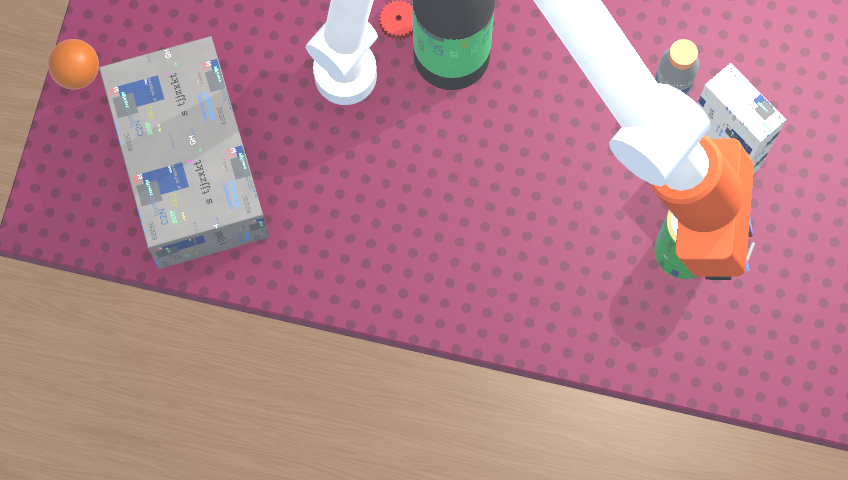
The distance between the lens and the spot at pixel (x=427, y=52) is 207 centimeters.
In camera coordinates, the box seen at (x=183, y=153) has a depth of 205 centimeters.
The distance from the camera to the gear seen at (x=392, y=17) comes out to 217 centimeters.
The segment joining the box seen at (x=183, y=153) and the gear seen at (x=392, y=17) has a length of 30 centimeters.
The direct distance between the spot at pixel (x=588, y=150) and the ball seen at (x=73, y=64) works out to 58 centimeters.
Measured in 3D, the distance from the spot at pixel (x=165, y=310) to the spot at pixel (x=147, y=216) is 101 centimeters.
